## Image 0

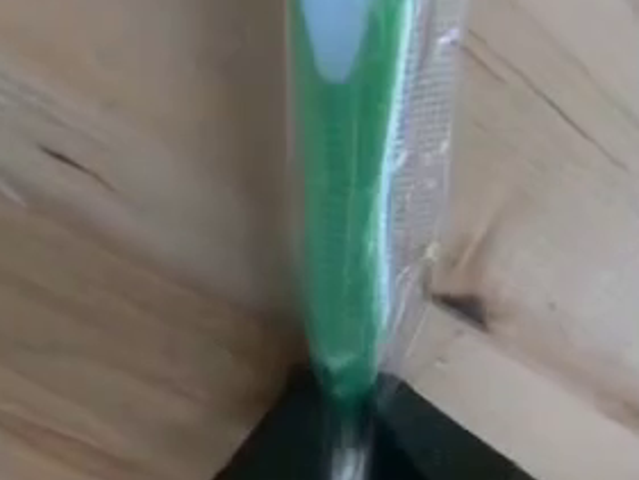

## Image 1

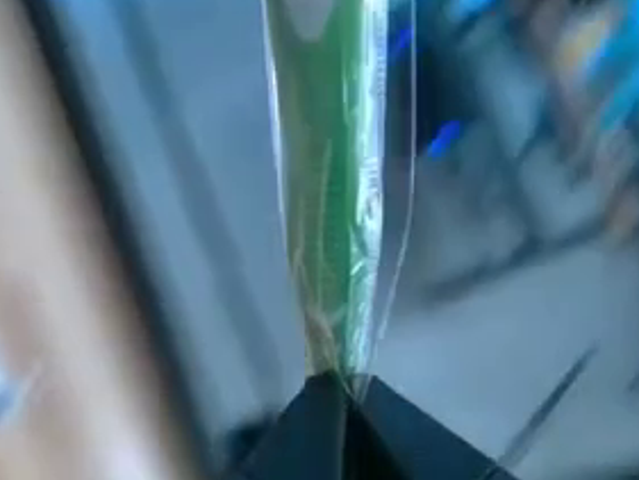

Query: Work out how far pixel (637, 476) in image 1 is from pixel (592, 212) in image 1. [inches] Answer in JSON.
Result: {"result_in": 39.1}
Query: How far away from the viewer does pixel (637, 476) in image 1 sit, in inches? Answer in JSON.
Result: {"result_in": 106.8}
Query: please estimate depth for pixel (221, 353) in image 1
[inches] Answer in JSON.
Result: {"result_in": 19.2}
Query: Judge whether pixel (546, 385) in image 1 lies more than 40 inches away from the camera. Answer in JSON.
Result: {"result": true}
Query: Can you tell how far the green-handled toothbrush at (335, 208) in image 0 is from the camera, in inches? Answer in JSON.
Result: {"result_in": 3.0}
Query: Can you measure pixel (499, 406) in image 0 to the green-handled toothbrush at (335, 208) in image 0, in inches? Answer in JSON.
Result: {"result_in": 1.6}
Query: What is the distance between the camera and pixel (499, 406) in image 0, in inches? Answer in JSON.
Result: {"result_in": 3.9}
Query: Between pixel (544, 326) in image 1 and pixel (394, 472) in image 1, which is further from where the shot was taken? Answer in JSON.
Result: {"result": "pixel (544, 326) in image 1"}
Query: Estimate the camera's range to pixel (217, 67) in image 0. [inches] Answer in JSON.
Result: {"result_in": 2.7}
